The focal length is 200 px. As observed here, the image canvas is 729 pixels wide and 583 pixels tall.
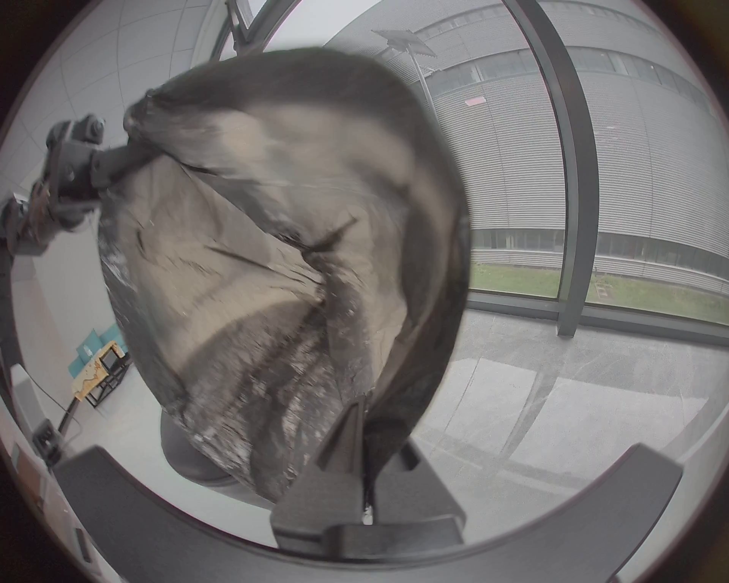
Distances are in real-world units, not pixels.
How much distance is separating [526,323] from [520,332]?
5.7cm

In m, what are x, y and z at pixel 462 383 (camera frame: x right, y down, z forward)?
(0.291, 0.272, 0.521)

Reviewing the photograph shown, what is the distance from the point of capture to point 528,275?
0.622 meters

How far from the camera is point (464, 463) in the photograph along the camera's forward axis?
0.338 meters

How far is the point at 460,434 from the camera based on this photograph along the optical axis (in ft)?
1.315

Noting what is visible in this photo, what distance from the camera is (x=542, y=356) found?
1.547 feet

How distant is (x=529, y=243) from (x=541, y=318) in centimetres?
28.5

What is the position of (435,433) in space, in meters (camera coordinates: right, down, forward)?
(0.183, 0.364, 0.428)

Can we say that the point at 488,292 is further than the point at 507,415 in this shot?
Yes

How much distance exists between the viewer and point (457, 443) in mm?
386

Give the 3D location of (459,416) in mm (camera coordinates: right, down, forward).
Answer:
(252, 329, 444)

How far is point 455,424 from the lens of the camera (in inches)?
16.86

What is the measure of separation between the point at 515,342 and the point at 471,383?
0.225 meters

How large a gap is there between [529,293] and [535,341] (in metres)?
0.214

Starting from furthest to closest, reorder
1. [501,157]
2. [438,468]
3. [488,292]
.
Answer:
[488,292]
[501,157]
[438,468]

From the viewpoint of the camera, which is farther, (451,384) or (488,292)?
(488,292)

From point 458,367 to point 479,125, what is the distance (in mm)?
778

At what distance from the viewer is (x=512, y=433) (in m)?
0.345

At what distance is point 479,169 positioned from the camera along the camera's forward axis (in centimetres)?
53.7

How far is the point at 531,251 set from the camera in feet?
1.876

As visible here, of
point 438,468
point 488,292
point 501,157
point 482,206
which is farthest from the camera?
point 488,292

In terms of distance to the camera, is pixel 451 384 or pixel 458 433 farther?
pixel 451 384

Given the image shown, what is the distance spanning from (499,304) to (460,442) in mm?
534
